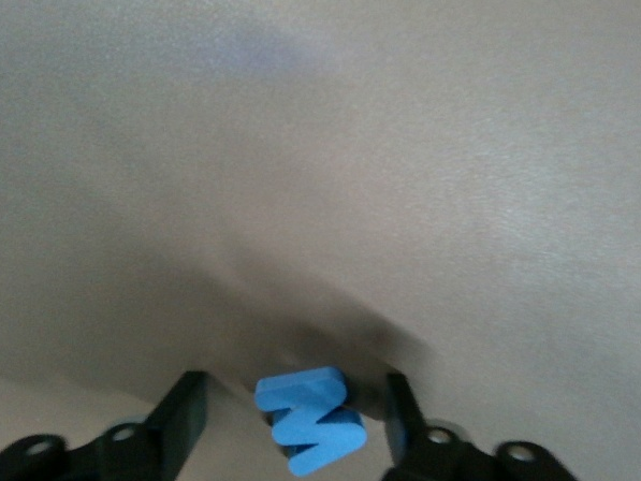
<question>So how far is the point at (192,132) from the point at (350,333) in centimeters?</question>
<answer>About 8.3 cm, straight-line.</answer>
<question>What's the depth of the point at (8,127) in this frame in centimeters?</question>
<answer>Around 12.7 cm.</answer>
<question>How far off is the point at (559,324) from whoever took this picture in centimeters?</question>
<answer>Looks like 14.2 cm.</answer>
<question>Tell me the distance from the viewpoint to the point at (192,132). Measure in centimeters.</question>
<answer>It's about 12.7 cm away.</answer>
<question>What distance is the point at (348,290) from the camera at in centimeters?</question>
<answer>Depth: 14.0 cm.</answer>
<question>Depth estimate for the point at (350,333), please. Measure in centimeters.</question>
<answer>14.3 cm or so.</answer>
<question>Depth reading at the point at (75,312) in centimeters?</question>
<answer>Somewhere near 14.2 cm.</answer>
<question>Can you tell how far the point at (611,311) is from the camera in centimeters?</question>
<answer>Looks like 14.1 cm.</answer>
